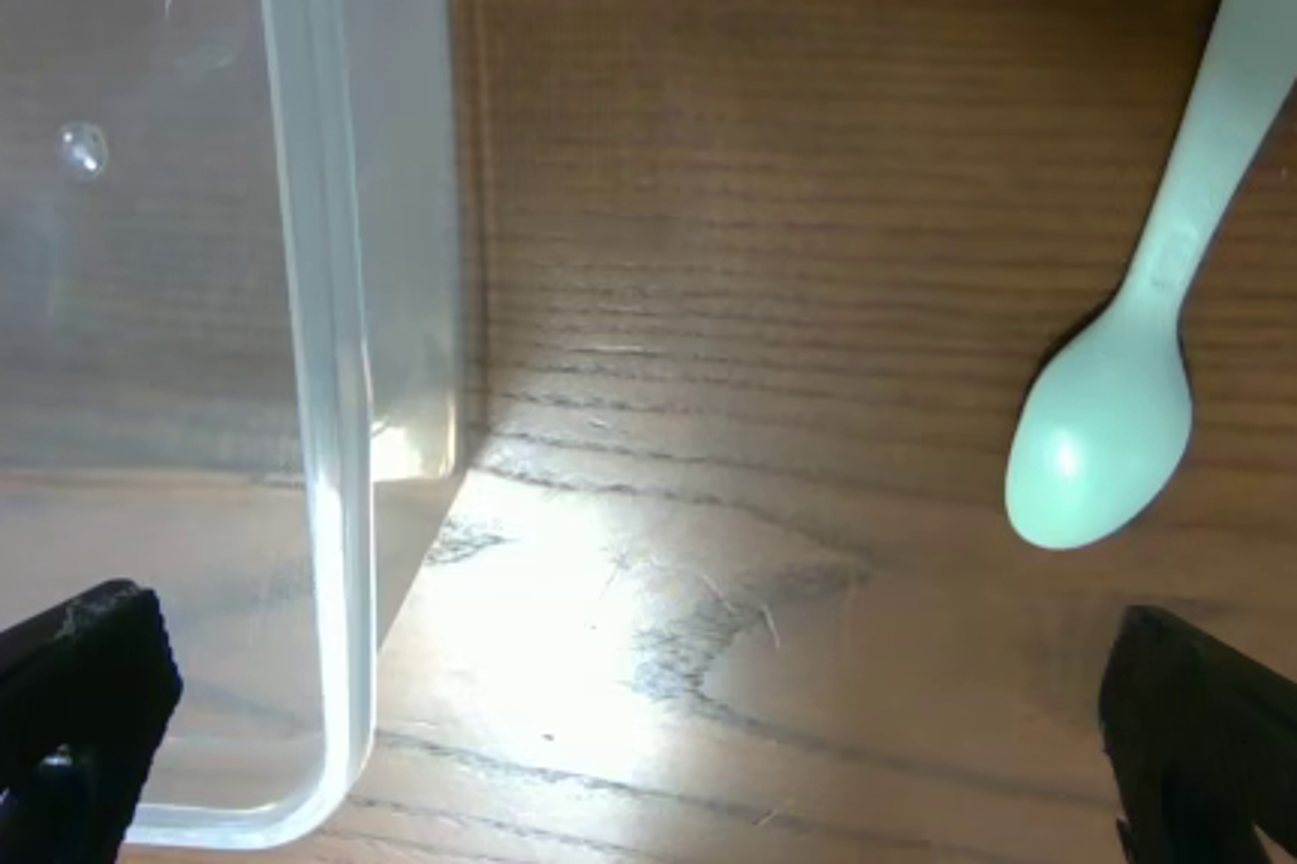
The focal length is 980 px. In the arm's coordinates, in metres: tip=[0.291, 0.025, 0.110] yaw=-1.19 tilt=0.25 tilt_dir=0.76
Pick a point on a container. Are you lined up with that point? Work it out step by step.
Container: pixel (67, 188)
Where the gripper would land: (678, 365)
Gap right in the image ≈ -0.140 m
Gap up in the image ≈ 0.038 m
Image right, in the arm's axes = (cos(yaw), sin(yaw)) = (cos(-1.19), sin(-1.19)) = (0.372, -0.928)
Image up, in the arm's axes = (-sin(yaw), cos(yaw)) = (0.928, 0.372)
Move = gap right × image right + gap up × image up = -0.140 × (0.372, -0.928) + 0.038 × (0.928, 0.372) = (-0.017, 0.144) m
Target = tip + move = (0.291, 0.025) + (-0.017, 0.144) = (0.274, 0.169) m
Distance to move = √((-0.017)² + 0.144²) = 0.145 m
Lined up (within 0.02 m)? 0.145 ≥ 0.02, so no
